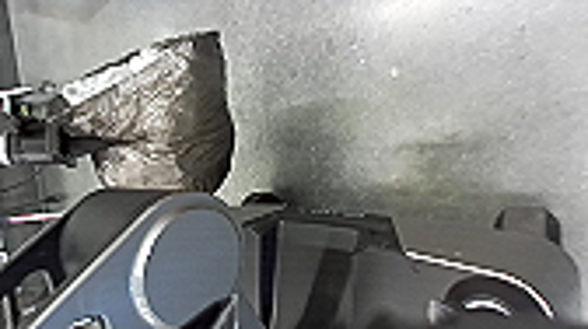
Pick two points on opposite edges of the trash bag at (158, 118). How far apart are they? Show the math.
Physical span ≈ 25.4 cm
Edges: (77, 131), (225, 109)
Span in the image = sqrt((225 - 77)^2 + (131 - 109)^2) = 150 px
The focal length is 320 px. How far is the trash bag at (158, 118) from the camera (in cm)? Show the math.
Distance from the camera = focal length * physical span / span in the image = 320 * 25.4 / 150 = 54.2 cm
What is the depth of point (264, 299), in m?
0.587
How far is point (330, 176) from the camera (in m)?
0.767
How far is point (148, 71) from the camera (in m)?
0.509
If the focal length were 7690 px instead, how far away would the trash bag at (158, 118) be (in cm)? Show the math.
Distance from the camera = focal length * physical span / span in the image = 7690 * 25.4 / 150 = 1302.2 cm
